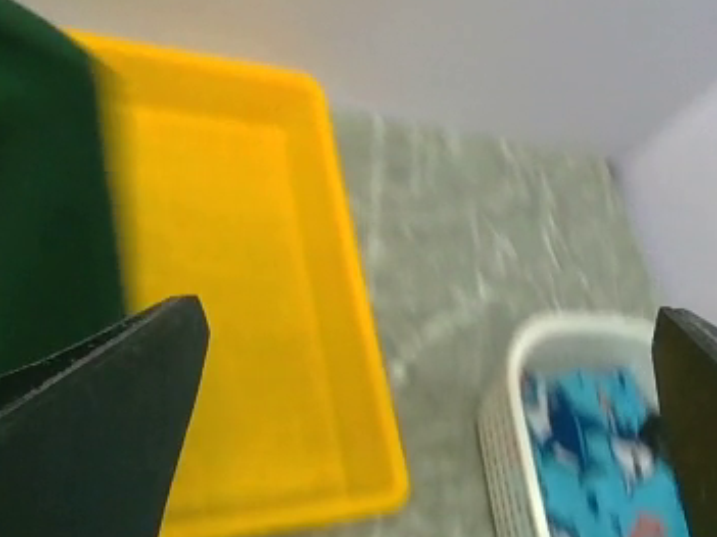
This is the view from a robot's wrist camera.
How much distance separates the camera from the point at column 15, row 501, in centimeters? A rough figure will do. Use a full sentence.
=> The point at column 15, row 501 is at a depth of 9 cm.
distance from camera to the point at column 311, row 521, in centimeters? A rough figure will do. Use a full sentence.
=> The distance between the lens and the point at column 311, row 521 is 52 cm.
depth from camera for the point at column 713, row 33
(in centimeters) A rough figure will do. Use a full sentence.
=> The distance between the lens and the point at column 713, row 33 is 78 cm.
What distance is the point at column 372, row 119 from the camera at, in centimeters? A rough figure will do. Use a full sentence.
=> The distance from the camera to the point at column 372, row 119 is 80 cm.
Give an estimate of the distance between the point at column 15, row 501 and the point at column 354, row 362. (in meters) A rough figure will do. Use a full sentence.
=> Taking depth into account, the point at column 15, row 501 and the point at column 354, row 362 are 0.52 m apart.
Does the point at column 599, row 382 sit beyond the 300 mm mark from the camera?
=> yes
